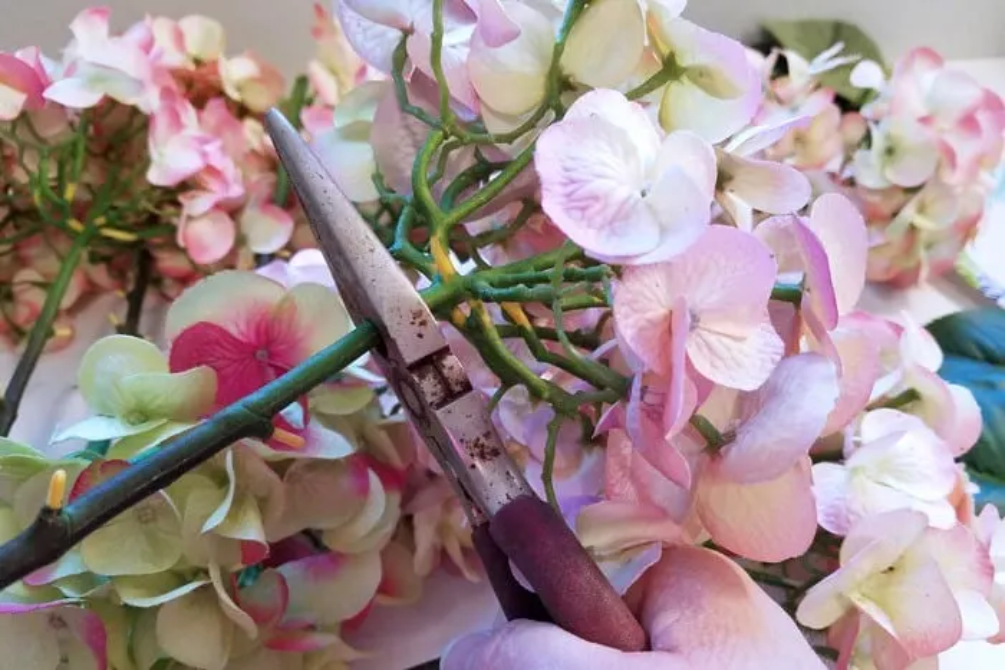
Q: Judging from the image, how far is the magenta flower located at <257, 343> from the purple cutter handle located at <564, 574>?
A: Around 12.3 cm
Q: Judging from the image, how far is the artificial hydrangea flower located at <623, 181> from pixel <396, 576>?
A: Around 18.8 cm
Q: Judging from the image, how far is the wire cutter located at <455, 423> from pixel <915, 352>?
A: Around 16.3 cm
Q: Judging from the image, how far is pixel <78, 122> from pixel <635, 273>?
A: Around 26.9 cm
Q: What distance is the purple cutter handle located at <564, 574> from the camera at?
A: Around 32.6 cm
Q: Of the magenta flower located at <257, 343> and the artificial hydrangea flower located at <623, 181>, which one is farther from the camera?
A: The magenta flower
